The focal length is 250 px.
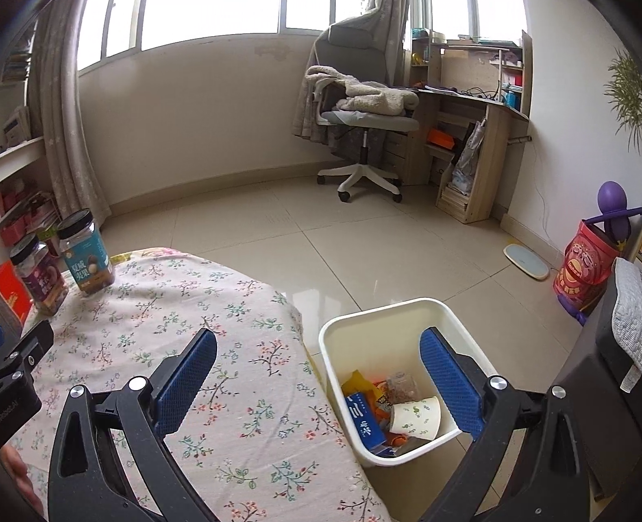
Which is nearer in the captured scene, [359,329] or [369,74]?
[359,329]

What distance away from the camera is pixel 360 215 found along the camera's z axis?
126.3 centimetres

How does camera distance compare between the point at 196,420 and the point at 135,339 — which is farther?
the point at 135,339

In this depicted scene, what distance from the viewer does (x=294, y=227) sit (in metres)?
1.15

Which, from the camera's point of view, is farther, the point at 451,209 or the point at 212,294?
the point at 451,209

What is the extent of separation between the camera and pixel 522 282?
836 mm

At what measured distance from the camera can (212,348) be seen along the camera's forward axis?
10.1 cm

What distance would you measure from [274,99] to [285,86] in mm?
115

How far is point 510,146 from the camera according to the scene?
1055 millimetres

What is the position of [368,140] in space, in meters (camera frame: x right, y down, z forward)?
(0.303, -0.767, 1.447)

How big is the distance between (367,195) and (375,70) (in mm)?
900

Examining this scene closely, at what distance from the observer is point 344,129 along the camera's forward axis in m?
1.49

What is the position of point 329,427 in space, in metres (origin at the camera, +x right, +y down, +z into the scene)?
(0.010, 0.183, 0.233)

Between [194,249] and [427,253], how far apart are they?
1.00 meters

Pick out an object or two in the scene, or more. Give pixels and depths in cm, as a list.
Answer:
- bench (238, 402): 25.0 cm
- white bin (395, 316): 38.9 cm
- blue pack (362, 422): 34.1 cm
- paper cup (417, 416): 33.4 cm

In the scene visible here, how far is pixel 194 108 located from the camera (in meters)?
1.18

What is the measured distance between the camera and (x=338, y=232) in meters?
1.11

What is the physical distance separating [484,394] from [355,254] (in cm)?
92.2
